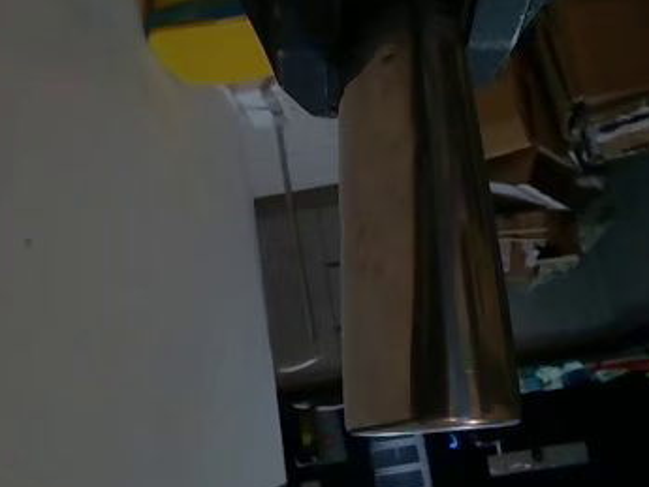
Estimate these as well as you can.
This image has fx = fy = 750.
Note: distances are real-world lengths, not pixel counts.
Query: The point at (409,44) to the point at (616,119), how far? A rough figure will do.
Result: 145 cm
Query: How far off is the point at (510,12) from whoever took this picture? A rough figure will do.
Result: 8 cm
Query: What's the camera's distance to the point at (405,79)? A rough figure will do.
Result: 7 cm
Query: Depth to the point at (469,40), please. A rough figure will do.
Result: 8 cm
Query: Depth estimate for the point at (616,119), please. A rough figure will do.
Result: 140 cm
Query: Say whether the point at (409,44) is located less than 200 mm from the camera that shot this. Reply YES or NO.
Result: YES
